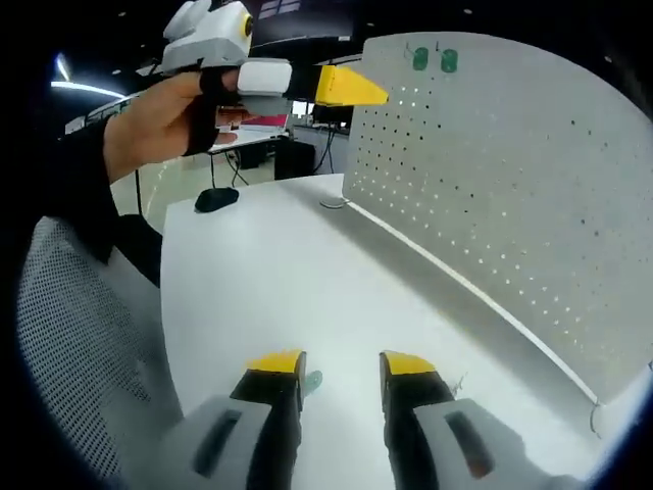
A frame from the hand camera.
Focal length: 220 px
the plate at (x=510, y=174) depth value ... 0.189 metres
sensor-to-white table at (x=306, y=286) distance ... 0.255 metres
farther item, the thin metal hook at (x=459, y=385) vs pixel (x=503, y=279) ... pixel (x=503, y=279)
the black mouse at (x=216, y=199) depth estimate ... 0.376 metres
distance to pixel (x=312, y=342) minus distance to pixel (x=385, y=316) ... -0.037 metres
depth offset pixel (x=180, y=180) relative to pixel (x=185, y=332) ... 2.345 metres
